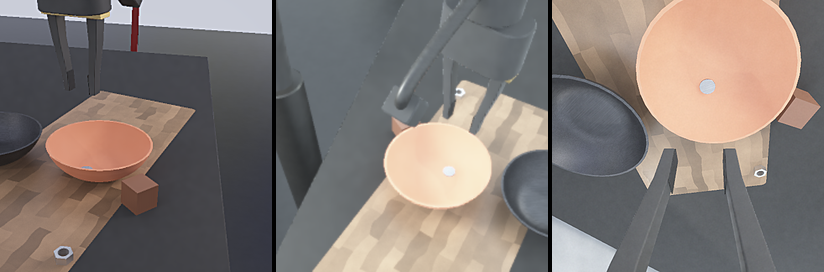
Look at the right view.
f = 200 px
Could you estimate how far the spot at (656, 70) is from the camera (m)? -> Around 0.216 meters
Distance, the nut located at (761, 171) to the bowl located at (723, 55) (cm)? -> Around 21.4 centimeters
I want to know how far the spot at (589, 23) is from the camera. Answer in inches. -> Around 8.3 inches
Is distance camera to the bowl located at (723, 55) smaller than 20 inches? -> Yes
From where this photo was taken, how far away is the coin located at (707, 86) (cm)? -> Around 24.2 centimeters
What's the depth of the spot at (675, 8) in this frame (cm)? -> Around 16.5 centimeters
